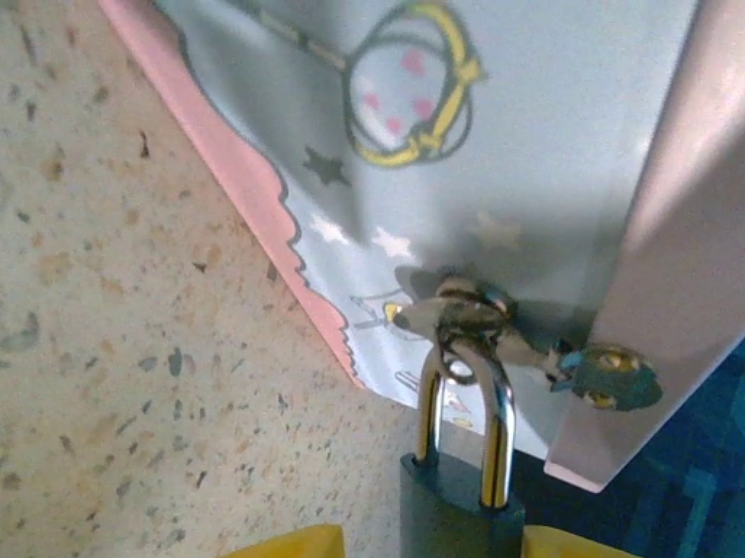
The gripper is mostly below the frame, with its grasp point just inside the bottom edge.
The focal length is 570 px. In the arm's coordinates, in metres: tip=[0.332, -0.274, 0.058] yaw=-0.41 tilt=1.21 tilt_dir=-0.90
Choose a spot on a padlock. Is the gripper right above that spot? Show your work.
Padlock: at (458, 544)
Where the gripper would land: (429, 554)
Offset right in the image: about 0.001 m
Offset up in the image: about 0.010 m
Image right, in the arm's axes = (cos(yaw), sin(yaw)) = (cos(-0.41), sin(-0.41)) = (0.917, -0.399)
Image up, in the arm's axes = (-sin(yaw), cos(yaw)) = (0.399, 0.917)
Move = offset right * image right + offset up * image up = 0.001 * (0.917, -0.399) + 0.010 * (0.399, 0.917) = (0.005, 0.009) m
Target = tip + move = (0.332, -0.274) + (0.005, 0.009) = (0.337, -0.265) m
Length of the move = sqrt(0.005^2 + 0.009^2) = 0.010 m
Lined up (within 0.02 m)? 0.010 < 0.02, so yes
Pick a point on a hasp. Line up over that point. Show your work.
Hasp: at (458, 310)
Where the gripper would land: (429, 554)
Offset right in the image: about 0.023 m
Offset up in the image: about 0.036 m
Image right, in the arm's axes = (cos(yaw), sin(yaw)) = (cos(-0.41), sin(-0.41)) = (0.917, -0.399)
Image up, in the arm's axes = (-sin(yaw), cos(yaw)) = (0.399, 0.917)
Move = offset right * image right + offset up * image up = 0.023 * (0.917, -0.399) + 0.036 * (0.399, 0.917) = (0.035, 0.024) m
Target = tip + move = (0.332, -0.274) + (0.035, 0.024) = (0.367, -0.250) m
Length of the move = sqrt(0.035^2 + 0.024^2) = 0.042 m
Lined up before moving (within 0.02 m)? 0.042 >= 0.02, so no
